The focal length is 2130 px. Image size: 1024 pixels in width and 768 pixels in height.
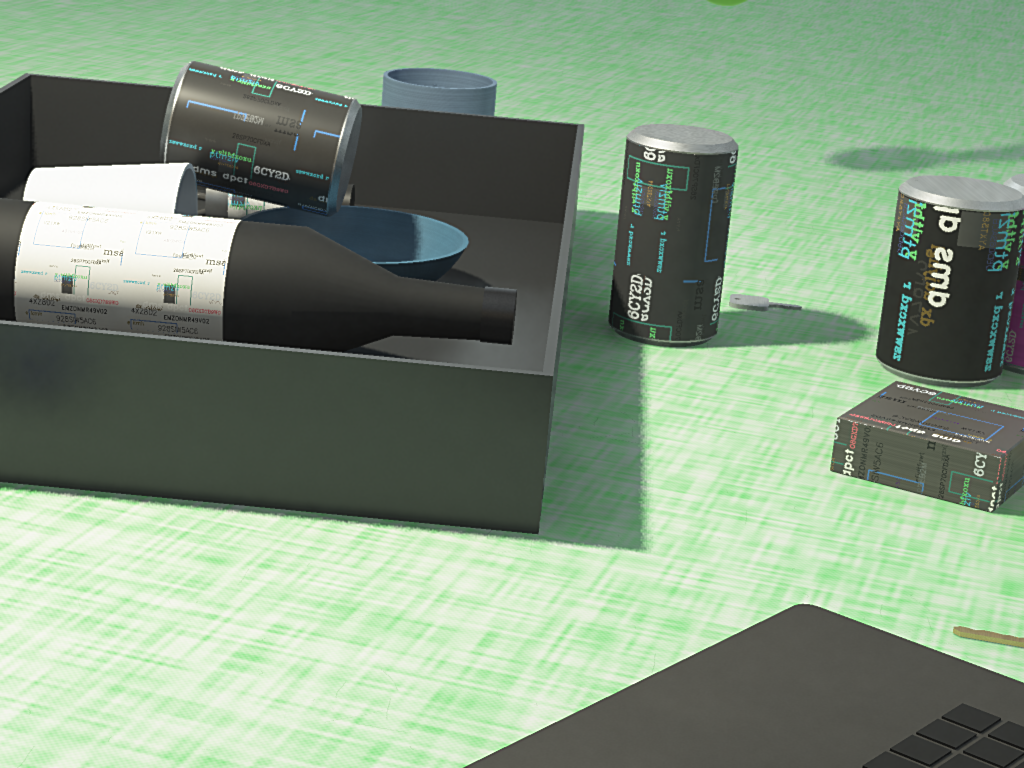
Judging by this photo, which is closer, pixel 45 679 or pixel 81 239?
pixel 45 679

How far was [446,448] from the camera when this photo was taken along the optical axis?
3.114ft

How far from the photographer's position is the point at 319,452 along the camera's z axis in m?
0.953

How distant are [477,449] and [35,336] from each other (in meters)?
0.202

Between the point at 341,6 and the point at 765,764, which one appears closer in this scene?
the point at 765,764

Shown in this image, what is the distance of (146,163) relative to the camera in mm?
1529

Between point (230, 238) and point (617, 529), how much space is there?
0.285m

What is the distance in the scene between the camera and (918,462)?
1047 millimetres

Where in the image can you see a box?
(933, 445)

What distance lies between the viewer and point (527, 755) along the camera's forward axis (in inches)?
28.79

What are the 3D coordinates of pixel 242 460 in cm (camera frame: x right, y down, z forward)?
(-12.1, 3.4, 95.6)

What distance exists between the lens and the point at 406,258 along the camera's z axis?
1.344 m

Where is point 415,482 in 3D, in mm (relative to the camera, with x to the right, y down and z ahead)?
(-43, 44, 955)

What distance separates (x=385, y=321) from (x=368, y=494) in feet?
0.631

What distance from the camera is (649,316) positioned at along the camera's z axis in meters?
1.253

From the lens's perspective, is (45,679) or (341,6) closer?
(45,679)

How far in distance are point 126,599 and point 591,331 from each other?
48.3 centimetres

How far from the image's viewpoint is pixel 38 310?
1120 millimetres
